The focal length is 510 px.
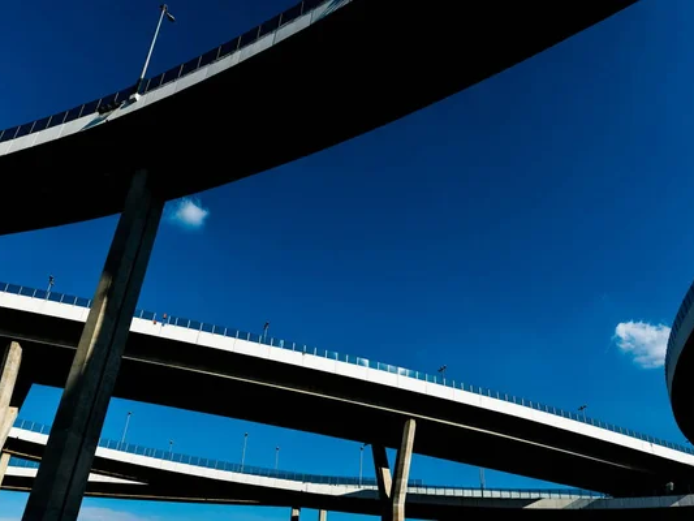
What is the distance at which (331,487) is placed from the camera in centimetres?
6188

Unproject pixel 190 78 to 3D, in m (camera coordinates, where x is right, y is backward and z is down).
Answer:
(-6.45, -20.94, -7.48)

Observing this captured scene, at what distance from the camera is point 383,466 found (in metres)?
46.8

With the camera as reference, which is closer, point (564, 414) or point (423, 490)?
point (564, 414)

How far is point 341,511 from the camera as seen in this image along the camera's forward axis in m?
67.7

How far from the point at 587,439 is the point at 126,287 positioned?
41.2 metres

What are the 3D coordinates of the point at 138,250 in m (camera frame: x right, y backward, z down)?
(-9.20, -22.38, -0.43)

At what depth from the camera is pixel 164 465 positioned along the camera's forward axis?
56.0 m

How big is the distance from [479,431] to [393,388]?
990 cm

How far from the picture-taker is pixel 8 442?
51.7m

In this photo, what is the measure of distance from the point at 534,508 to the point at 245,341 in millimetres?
39663

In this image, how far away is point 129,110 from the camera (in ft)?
71.8

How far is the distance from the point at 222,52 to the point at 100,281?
10.8 meters

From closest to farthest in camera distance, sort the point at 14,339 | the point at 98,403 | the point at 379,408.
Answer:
the point at 98,403 < the point at 14,339 < the point at 379,408

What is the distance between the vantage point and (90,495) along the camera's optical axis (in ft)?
229

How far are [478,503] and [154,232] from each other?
50.3m

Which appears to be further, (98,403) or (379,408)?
(379,408)

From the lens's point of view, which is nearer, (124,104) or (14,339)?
(124,104)

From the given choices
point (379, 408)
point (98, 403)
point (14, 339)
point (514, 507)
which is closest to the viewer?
point (98, 403)

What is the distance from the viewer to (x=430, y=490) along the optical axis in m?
59.0

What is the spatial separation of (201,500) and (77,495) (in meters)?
55.0

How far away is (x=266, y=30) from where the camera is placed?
19.9 m

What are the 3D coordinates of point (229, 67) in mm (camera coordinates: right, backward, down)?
(-4588, -19895, -7556)
